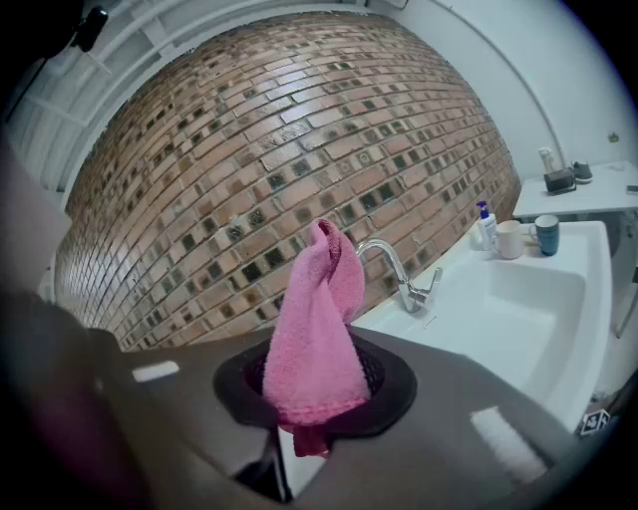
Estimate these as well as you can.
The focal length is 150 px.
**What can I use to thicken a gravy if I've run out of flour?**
Cornstarch mixed with cold water.

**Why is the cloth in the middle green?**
It's pink, not green.

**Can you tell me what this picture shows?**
A wide-angle view of a pink cloth held up in front of a brick wall, with a white sink, a tap, mugs and a pump bottle to the right.

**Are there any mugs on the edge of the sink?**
Yes, two mugs are standing on the edge of the sink.

**What's the z-distance of the surface at (x=425, y=147) from the camera?**
41.2 cm.

